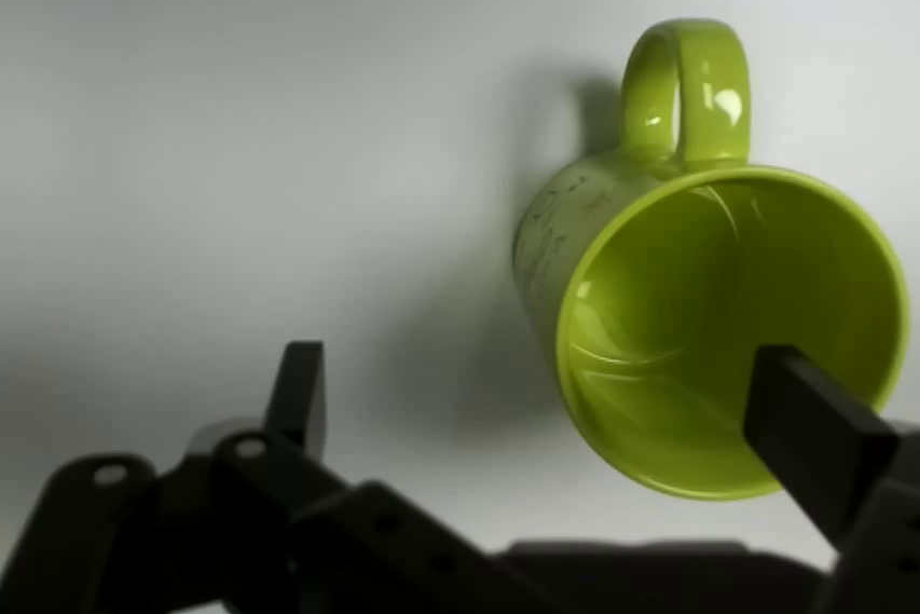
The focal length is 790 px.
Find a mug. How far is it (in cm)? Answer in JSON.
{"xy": [697, 255], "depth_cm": 27.8}
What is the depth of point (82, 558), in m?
0.092
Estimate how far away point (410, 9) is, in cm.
26.7
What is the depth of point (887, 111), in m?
0.272
